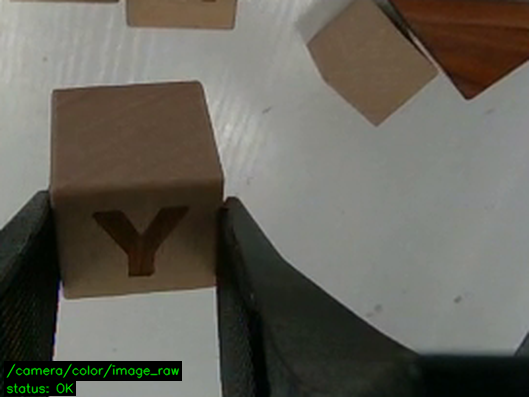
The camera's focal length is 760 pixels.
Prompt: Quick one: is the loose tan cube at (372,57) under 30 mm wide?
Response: nope

